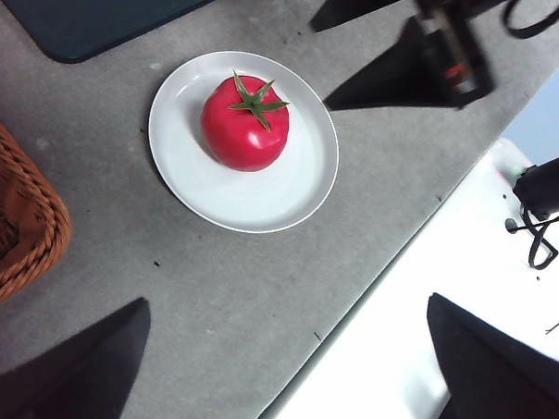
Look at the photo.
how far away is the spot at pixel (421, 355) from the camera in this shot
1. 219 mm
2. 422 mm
2
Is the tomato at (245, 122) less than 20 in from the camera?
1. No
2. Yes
2
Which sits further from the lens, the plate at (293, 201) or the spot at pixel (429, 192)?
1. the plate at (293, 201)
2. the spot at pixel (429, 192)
2
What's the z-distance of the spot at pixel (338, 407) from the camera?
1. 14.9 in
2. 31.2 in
1
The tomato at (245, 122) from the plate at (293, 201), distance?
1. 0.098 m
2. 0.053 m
1
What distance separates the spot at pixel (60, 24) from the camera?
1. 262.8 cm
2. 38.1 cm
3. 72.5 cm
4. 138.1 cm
2
